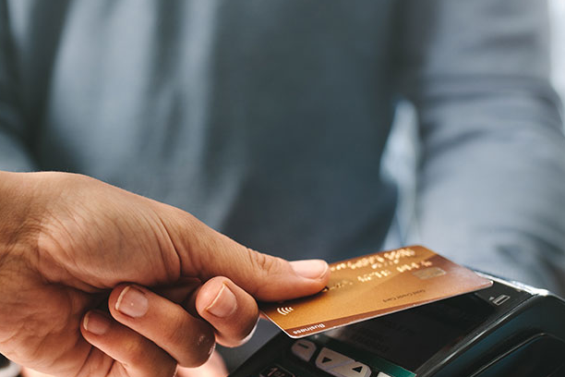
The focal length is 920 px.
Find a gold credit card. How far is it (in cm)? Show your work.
Position in the image: (375, 290)
Endpoints: (268, 318), (487, 279)
Span in the image = √((487 - 268)² + (318 - 279)²) = 222 px
Physical span ≈ 8.6 cm
Depth = focal length × physical span / span in the image = 920 × 8.6 / 222 = 35.6 cm
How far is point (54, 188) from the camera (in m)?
0.36
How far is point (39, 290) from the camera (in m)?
0.37
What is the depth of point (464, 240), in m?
0.49
